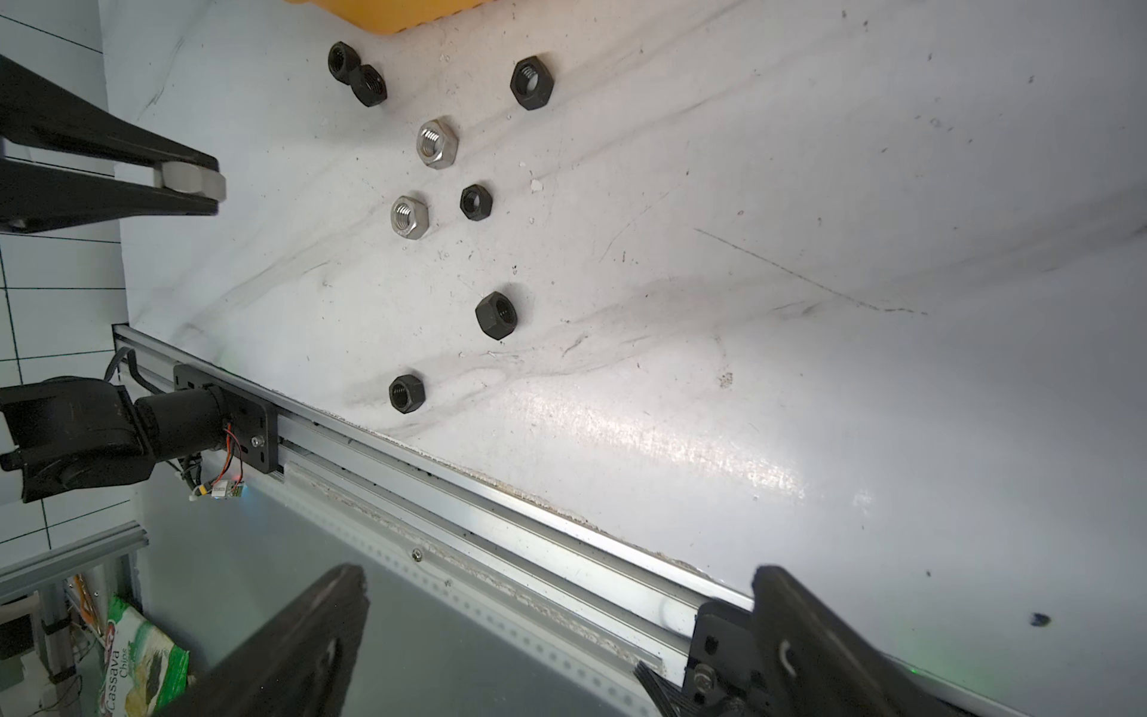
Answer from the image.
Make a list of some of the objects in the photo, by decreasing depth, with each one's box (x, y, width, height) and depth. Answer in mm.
1. green snack bag: [99, 596, 90, 121]; 619 mm
2. black hex nut: [388, 375, 37, 38]; 300 mm
3. black hex nut: [328, 42, 32, 42]; 289 mm
4. black hex nut: [349, 65, 38, 42]; 268 mm
5. black hex nut: [460, 184, 33, 37]; 254 mm
6. black hex nut: [476, 292, 41, 48]; 233 mm
7. black hex nut: [510, 56, 44, 54]; 226 mm

